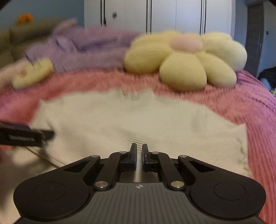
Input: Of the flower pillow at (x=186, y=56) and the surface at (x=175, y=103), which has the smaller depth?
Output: The surface at (x=175, y=103)
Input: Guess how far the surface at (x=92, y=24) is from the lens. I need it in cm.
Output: 172.7 centimeters
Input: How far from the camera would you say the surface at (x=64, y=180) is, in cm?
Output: 5.3 centimeters
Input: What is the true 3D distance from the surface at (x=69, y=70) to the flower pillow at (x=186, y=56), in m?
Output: 0.533 meters
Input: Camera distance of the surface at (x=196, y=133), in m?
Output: 0.192 meters
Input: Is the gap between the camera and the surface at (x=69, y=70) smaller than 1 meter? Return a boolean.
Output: True
